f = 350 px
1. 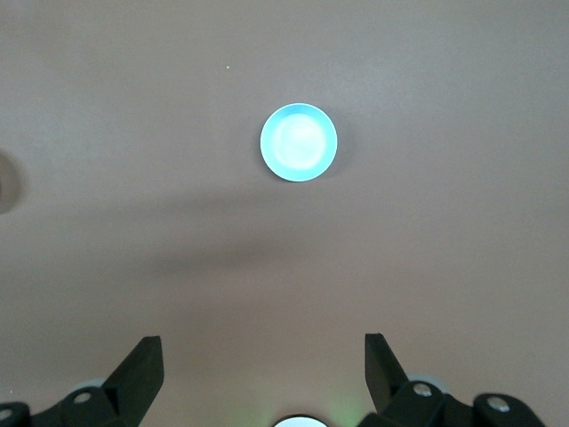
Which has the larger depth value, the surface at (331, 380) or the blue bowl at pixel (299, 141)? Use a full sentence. Between the surface at (331, 380) and the blue bowl at pixel (299, 141), the one lying at greater depth is the surface at (331, 380).
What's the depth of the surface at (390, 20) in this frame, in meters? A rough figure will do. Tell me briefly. The depth of the surface at (390, 20) is 0.54 m.
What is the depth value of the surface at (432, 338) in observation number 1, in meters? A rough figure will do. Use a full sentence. The z-distance from the camera to the surface at (432, 338) in observation number 1 is 0.65 m.
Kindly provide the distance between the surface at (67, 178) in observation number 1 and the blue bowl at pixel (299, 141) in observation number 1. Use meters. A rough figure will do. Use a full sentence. As the crow flies, the surface at (67, 178) in observation number 1 to the blue bowl at pixel (299, 141) in observation number 1 is 0.42 m.
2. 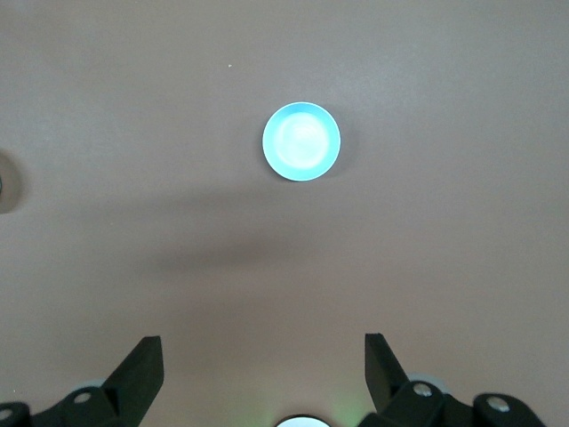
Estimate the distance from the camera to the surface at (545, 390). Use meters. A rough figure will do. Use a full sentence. From the viewpoint of this photo, the surface at (545, 390) is 0.66 m away.
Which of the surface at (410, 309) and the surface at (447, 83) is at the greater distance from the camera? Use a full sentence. Of the pair the surface at (410, 309) and the surface at (447, 83), the one farther out is the surface at (410, 309).
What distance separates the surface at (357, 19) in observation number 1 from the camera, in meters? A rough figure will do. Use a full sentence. The distance from the camera to the surface at (357, 19) in observation number 1 is 0.54 m.
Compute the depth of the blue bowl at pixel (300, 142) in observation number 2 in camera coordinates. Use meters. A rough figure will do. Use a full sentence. Relative to the camera, the blue bowl at pixel (300, 142) in observation number 2 sits at a depth of 0.57 m.
